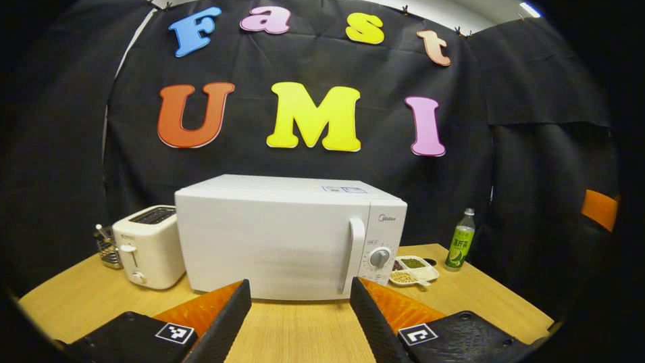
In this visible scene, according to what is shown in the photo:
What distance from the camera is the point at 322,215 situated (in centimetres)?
34.1

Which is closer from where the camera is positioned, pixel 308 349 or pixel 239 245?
pixel 308 349

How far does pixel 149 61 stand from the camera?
0.560 meters

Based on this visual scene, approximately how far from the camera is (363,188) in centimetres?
48.4

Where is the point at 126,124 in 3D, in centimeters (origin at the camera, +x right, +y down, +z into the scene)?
(-77.4, -27.3, 56.8)

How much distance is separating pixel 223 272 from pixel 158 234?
14.9 cm

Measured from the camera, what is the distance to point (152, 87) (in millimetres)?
590

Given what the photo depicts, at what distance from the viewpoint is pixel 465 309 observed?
319mm

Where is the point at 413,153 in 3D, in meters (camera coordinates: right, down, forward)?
(0.355, -0.127, 0.787)

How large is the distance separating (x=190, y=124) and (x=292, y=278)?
2.257 feet

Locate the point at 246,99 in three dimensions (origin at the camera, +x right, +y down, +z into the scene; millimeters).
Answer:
(-273, -346, 704)

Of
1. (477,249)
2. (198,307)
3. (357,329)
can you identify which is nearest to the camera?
(198,307)

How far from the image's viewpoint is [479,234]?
86.8cm

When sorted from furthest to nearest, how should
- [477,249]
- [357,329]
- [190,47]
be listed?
1. [477,249]
2. [190,47]
3. [357,329]

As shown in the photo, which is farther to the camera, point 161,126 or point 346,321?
point 161,126

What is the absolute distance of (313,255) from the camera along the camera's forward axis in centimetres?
34.5

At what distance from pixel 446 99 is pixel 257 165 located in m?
0.876

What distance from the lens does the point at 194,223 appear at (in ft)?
1.004

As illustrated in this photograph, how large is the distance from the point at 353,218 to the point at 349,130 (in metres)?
0.510

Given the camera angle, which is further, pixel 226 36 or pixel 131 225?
pixel 226 36

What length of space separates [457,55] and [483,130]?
1.584 ft

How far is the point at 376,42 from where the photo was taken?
0.773 m

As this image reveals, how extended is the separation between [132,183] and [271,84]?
711 millimetres
